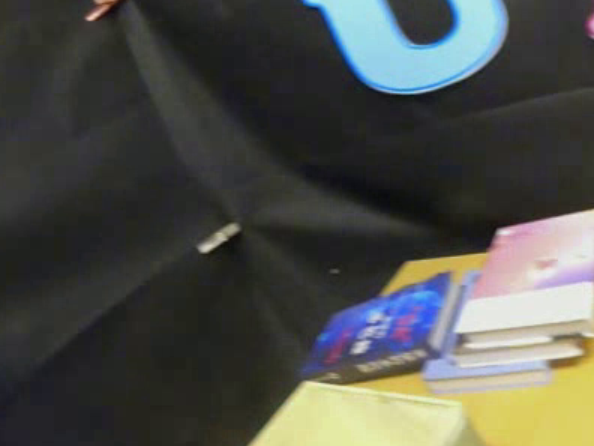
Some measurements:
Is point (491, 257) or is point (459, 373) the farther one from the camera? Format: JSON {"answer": "point (491, 257)"}
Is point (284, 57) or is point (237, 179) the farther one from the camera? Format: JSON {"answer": "point (237, 179)"}
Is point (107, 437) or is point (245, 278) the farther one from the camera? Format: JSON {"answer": "point (245, 278)"}
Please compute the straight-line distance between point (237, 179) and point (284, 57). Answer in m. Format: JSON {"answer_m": 0.370}
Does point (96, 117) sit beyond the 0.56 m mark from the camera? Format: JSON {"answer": true}
